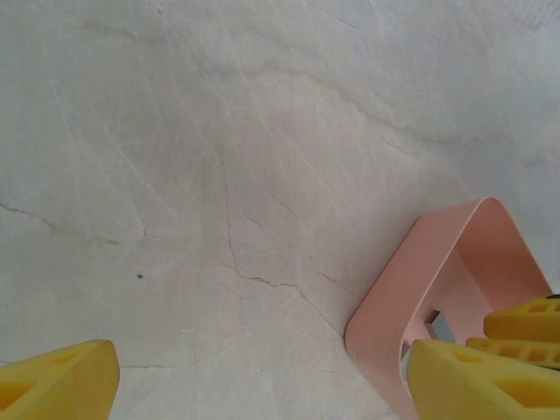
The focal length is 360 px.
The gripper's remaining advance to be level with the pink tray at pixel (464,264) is 6.0 inches.
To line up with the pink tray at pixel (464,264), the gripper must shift right.
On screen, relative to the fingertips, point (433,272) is higher.
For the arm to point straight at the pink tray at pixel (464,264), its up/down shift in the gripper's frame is 2.7 inches down.
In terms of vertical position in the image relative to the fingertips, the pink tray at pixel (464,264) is further up.
